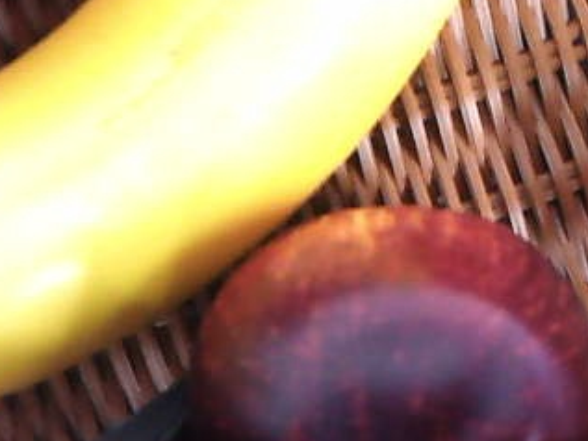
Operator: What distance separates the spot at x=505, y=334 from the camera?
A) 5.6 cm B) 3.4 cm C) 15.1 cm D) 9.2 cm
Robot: D
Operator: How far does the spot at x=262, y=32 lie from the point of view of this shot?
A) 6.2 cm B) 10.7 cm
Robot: B
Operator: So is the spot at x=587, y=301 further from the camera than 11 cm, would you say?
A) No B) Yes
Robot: B
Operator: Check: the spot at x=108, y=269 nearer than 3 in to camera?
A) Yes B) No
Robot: B
